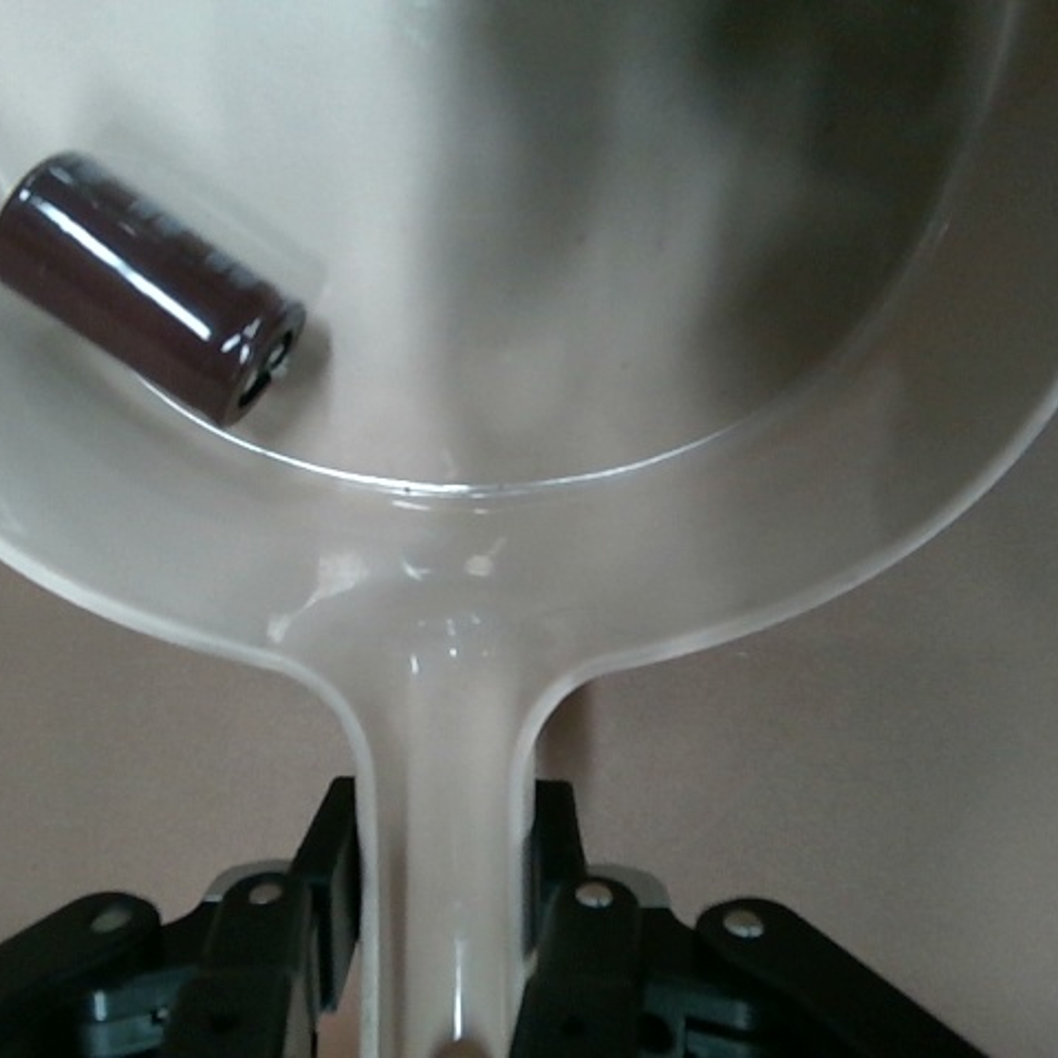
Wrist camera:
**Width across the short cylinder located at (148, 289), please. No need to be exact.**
Something like 3 cm.

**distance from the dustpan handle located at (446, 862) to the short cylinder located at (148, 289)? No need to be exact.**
Straight line: 12 cm.

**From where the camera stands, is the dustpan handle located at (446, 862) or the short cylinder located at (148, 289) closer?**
The dustpan handle is the nearer one.

